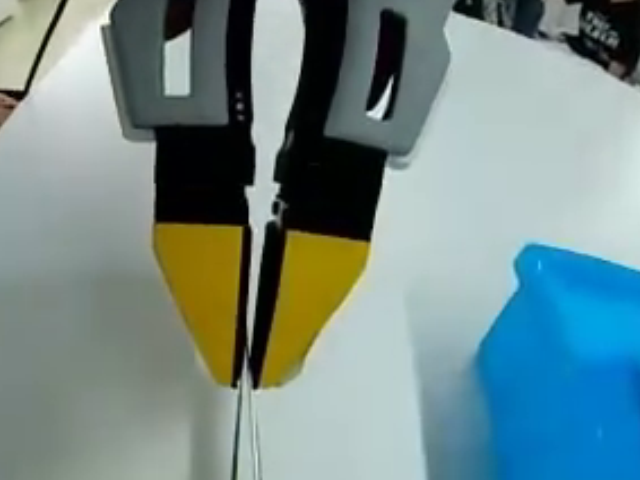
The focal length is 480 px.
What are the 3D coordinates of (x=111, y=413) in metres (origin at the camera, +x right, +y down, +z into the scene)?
(-0.067, 0.054, 0.137)

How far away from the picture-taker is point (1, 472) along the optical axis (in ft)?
0.368

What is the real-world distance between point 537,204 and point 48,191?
11.01 inches

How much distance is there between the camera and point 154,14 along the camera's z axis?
93 millimetres

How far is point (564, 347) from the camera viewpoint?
130 mm

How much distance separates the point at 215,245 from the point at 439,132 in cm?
25.4

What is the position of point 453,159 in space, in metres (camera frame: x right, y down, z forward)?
(0.085, -0.054, 0.297)

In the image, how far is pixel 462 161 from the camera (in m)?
0.298

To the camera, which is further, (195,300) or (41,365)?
(41,365)

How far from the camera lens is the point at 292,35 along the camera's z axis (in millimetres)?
424

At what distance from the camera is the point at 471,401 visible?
16.8 cm

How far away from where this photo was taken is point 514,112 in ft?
1.293

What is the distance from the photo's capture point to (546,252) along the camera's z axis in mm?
155

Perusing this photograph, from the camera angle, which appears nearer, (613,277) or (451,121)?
(613,277)

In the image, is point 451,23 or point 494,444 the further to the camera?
point 451,23

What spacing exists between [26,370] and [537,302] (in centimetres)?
17.6

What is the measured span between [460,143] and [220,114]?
0.819 ft

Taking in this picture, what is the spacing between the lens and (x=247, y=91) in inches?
4.10

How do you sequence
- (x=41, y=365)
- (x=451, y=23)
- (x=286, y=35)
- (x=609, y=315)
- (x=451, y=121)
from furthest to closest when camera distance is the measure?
1. (x=451, y=23)
2. (x=286, y=35)
3. (x=451, y=121)
4. (x=609, y=315)
5. (x=41, y=365)

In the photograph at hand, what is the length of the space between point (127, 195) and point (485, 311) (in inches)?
6.81

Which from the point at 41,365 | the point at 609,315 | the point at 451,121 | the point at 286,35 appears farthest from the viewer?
the point at 286,35

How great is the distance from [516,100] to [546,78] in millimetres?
149

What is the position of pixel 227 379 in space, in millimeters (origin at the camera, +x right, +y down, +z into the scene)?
(-24, 36, 119)
